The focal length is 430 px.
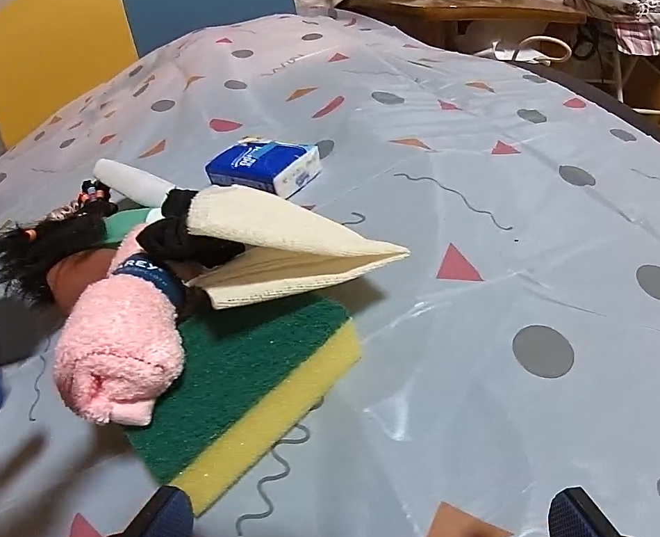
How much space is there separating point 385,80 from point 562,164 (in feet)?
0.715

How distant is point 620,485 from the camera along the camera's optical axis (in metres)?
0.127

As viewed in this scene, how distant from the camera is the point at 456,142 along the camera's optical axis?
1.092 feet

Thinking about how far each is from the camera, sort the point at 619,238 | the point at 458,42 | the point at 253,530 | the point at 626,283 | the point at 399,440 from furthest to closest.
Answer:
the point at 458,42
the point at 619,238
the point at 626,283
the point at 399,440
the point at 253,530

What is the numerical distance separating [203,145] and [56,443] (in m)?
0.298

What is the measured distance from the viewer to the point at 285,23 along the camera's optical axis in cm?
64.6

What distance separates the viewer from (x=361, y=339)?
20.1 centimetres

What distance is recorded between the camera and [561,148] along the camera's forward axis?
1.073 ft

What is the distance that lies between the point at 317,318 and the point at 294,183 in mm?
160

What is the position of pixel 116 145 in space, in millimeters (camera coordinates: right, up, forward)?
(-271, 170, 486)

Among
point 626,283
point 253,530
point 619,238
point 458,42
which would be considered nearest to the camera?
point 253,530

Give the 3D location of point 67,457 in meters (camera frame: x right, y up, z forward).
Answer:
(-0.139, -0.088, 0.175)

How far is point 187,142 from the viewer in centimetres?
40.7

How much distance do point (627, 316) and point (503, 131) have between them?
0.724 feet

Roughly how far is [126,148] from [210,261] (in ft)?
1.029

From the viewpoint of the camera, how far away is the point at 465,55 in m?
0.553

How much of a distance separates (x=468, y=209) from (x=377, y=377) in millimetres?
138

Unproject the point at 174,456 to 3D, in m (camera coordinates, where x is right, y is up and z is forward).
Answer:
(-0.057, -0.064, 0.134)

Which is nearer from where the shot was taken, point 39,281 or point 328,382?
point 328,382

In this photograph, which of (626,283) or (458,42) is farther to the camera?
(458,42)

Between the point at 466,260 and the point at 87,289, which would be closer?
the point at 87,289

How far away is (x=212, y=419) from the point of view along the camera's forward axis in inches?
5.68

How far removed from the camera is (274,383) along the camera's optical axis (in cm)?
15.3
